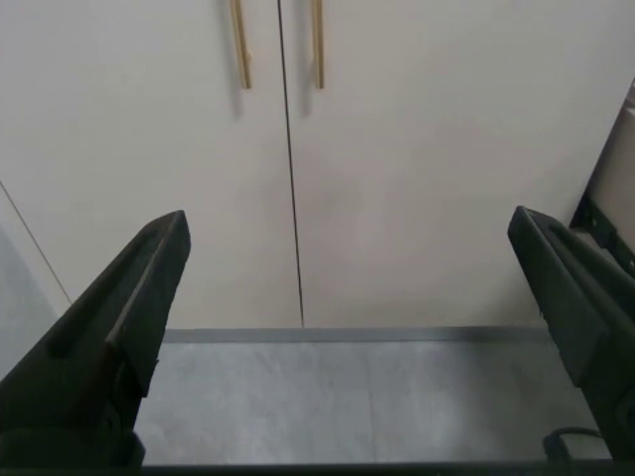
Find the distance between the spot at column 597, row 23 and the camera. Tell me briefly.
Somewhere near 464 mm.
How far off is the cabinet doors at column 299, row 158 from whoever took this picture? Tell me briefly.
That's 573 mm.
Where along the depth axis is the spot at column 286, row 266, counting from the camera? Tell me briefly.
The spot at column 286, row 266 sits about 698 mm away.
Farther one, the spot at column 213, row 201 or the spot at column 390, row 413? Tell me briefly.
Probably the spot at column 390, row 413.
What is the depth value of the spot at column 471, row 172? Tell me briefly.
I'd estimate 587 mm.
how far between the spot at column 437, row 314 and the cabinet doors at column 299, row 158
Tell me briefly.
It's about 398 mm.
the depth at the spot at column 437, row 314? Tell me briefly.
Approximately 776 mm.
